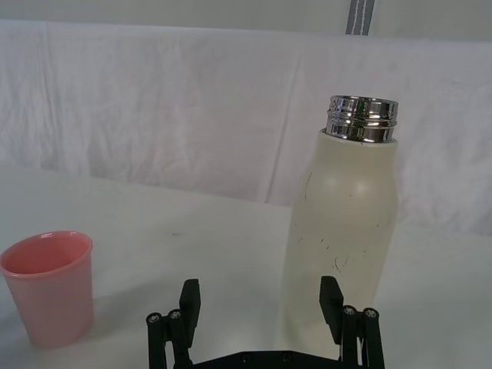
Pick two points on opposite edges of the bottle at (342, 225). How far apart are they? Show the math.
True size ≈ 6.4 cm
Endpoints: (290, 217), (391, 234)
Size in pixels = √((391 − 290)² + (234 − 217)²) = 102 px
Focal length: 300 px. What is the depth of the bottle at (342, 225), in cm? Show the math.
Distance = focal length × true size / size in pixels = 300 × 6.4 / 102 = 18.8 cm
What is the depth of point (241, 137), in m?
0.608
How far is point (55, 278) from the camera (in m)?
0.232
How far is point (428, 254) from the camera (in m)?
0.452
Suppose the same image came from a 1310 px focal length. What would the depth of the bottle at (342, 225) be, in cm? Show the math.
Distance = focal length × true size / size in pixels = 1310 × 6.4 / 102 = 82.2 cm
